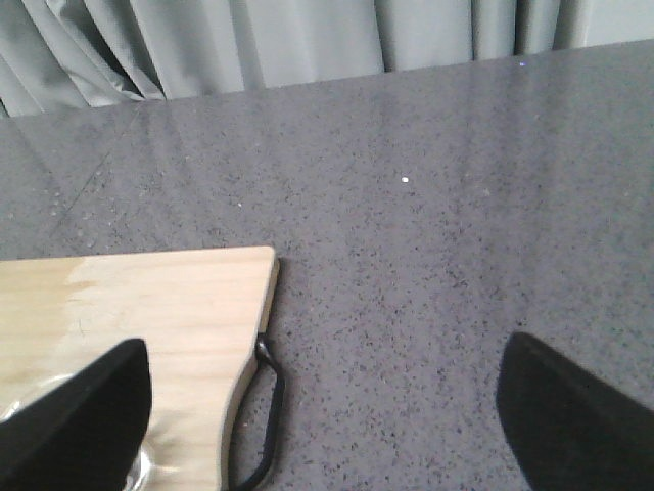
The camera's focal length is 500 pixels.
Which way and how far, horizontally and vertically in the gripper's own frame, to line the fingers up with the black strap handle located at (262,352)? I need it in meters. 0.041 meters to the left, 0.105 meters down.
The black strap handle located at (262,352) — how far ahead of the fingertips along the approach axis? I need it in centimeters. 16.5 centimeters.
